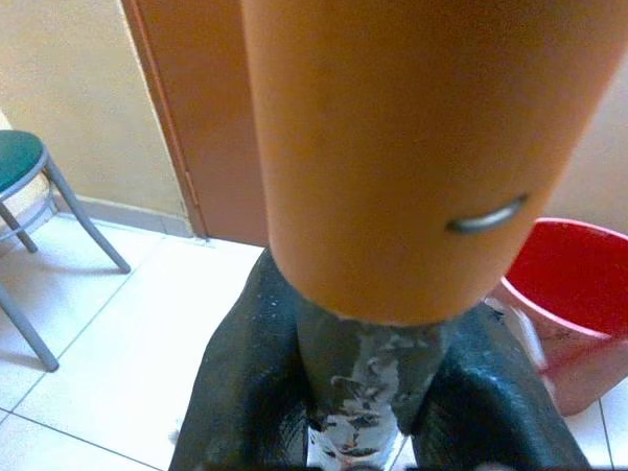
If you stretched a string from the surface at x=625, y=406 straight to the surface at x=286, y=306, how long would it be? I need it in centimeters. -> The surface at x=625, y=406 and the surface at x=286, y=306 sit about 101.8 cm from each other.
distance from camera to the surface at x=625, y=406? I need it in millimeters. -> The range from the camera to the surface at x=625, y=406 is 822 mm.
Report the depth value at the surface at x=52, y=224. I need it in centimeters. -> The estimated depth of the surface at x=52, y=224 from the camera is 136.0 cm.
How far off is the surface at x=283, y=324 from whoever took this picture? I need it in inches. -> Measured from the camera, the surface at x=283, y=324 is 2.6 in away.
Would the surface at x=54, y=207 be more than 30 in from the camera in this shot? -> yes
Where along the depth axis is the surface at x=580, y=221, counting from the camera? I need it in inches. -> The surface at x=580, y=221 is at a depth of 33.6 in.
